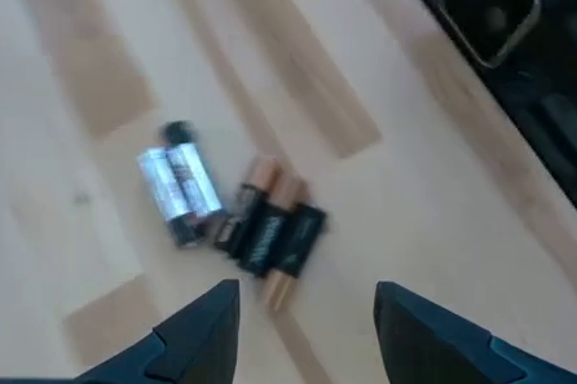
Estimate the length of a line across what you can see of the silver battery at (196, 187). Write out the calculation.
Physical size: about 3.7 cm
Edge pixels: (178, 145), (210, 216)
Size in the image = sqrt((210 - 178)^2 + (216 - 145)^2) = 78 px
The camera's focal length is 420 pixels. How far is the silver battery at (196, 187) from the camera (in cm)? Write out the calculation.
Distance = focal length * physical size / size in the image = 420 * 3.7 / 78 = 19.9 cm
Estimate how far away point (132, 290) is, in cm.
19.7
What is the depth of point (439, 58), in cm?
20.1
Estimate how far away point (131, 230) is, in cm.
20.2
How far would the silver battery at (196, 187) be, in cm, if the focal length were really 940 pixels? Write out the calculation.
Distance = focal length * physical size / size in the image = 940 * 3.7 / 78 = 44.6 cm
